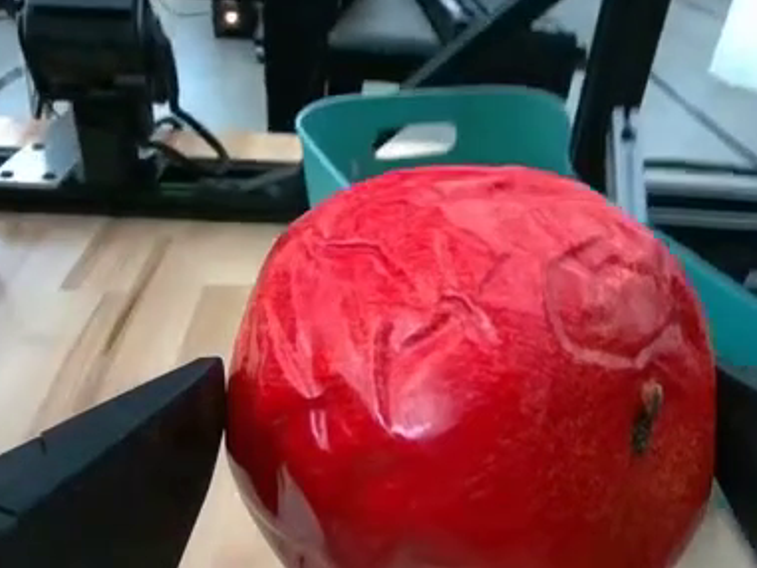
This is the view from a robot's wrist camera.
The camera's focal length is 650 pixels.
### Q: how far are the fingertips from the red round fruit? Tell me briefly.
3.3 centimetres from the fingertips.

